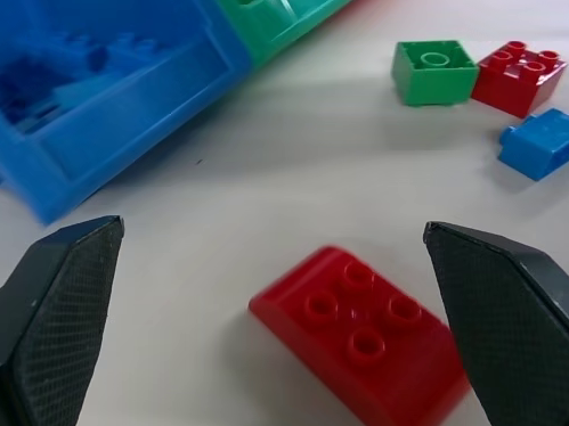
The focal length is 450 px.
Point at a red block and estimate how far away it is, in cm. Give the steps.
Pixel: (374, 346)
Endpoints: (296, 267), (446, 416)
Apparent size = √((446 − 296)² + (416 − 267)²) = 211 px
True size ≈ 5.7 cm
Distance = focal length × true size / apparent size = 450 × 5.7 / 211 = 12.2 cm
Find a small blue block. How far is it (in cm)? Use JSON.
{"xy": [549, 139], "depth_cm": 18.4}
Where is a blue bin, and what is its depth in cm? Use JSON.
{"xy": [50, 54], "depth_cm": 25.3}
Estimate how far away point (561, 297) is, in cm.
6.6
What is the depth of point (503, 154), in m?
0.195
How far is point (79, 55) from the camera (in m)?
0.245
